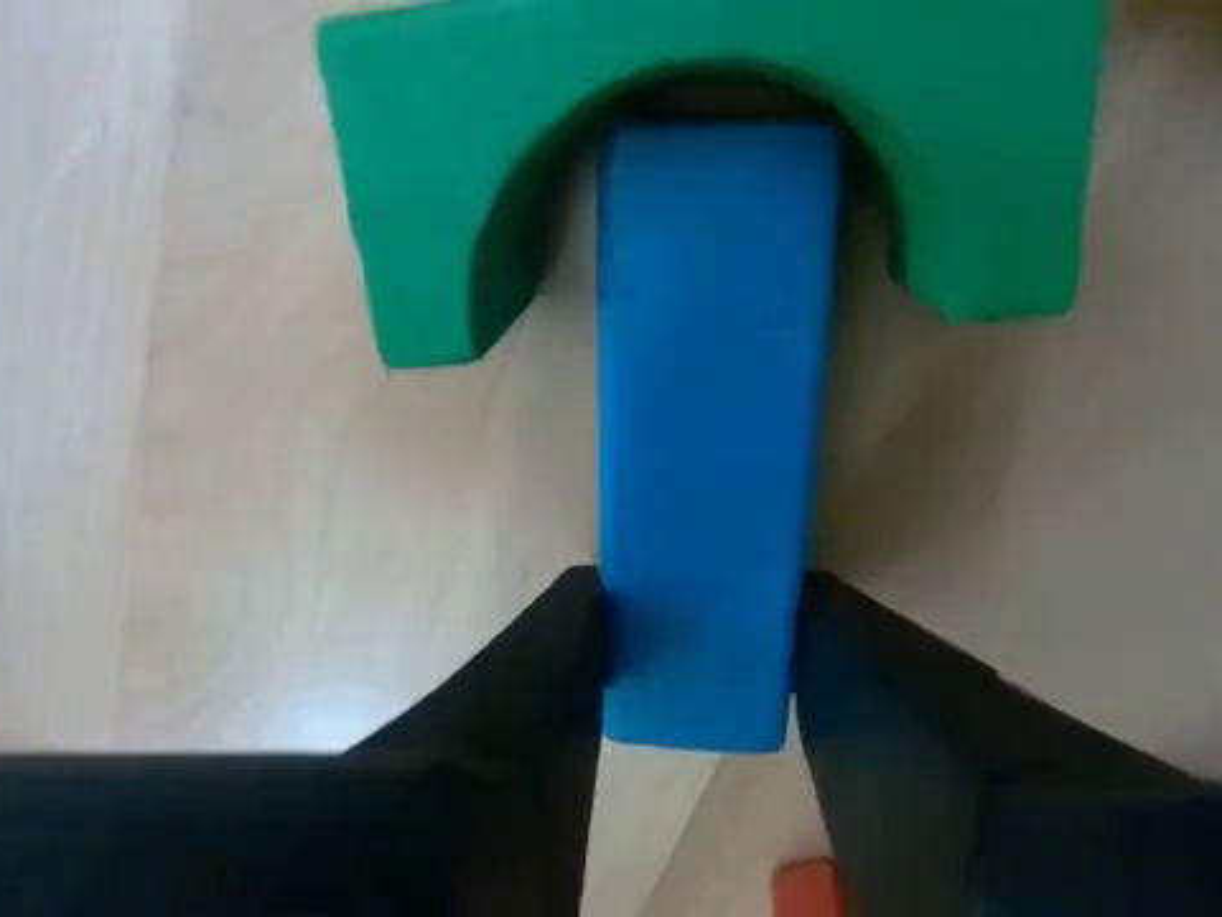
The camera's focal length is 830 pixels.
Q: The green arch is not as close as the blue bar to which side edge of the photo, left or right?
Options: right | left
A: left
Q: If you rotated the image a half turn, which side of the green arch would the blue bar be on, left or right?
Options: left | right
A: right
Q: If the picture loses rows of pixels from its top, does the blue bar outlast the green arch?
Options: yes | no
A: yes
